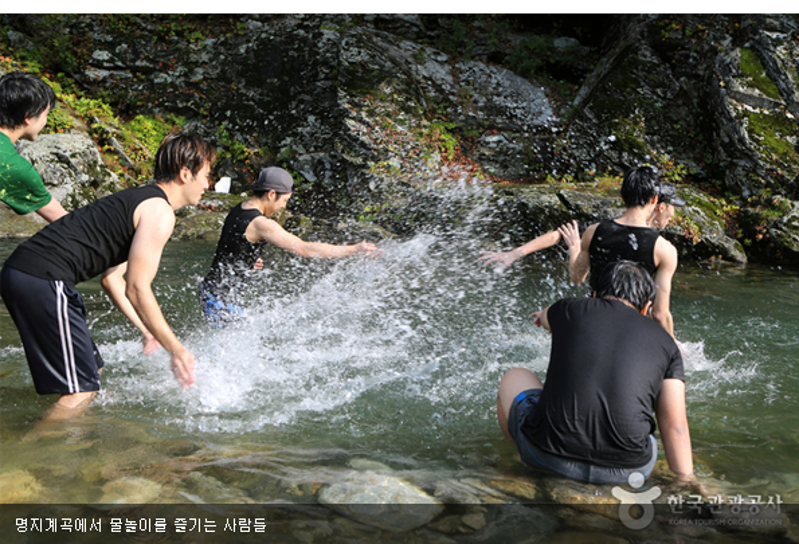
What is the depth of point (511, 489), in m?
3.32
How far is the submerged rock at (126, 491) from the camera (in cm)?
315.0
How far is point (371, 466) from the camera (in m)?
3.58
